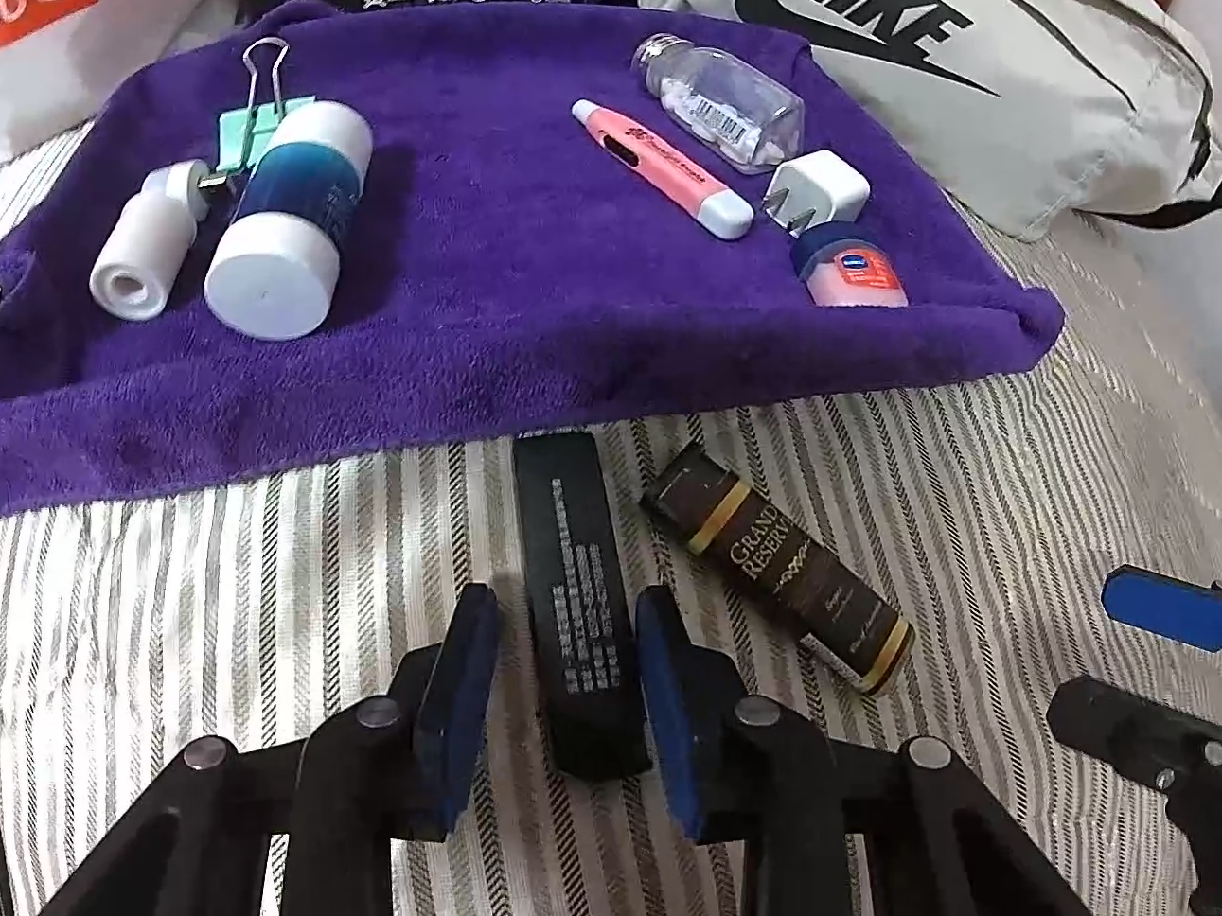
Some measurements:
(1) For moving the brown Grand Reserve tube at [781, 565] to the blue-white bottle, state the direction in the image: up or down.
(1) up
(2) down
Solution: 1
(2) Toward the black rectangular bar: must the blue-white bottle shift left or right in the frame?
(1) right
(2) left
Solution: 1
(3) Picture-wise, does getting the purple towel at [478, 326] to the black rectangular bar require moving it down or up?
(1) down
(2) up
Solution: 1
